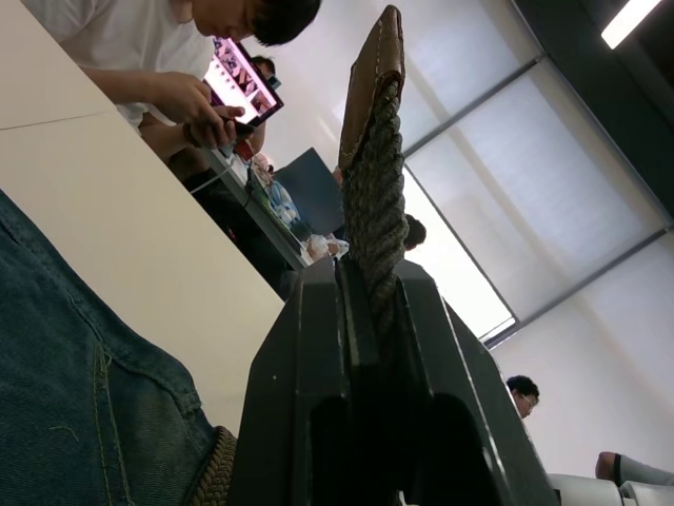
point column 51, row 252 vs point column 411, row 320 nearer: Point column 411, row 320
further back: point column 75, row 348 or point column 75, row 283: Point column 75, row 283
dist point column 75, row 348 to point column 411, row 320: 0.239 m
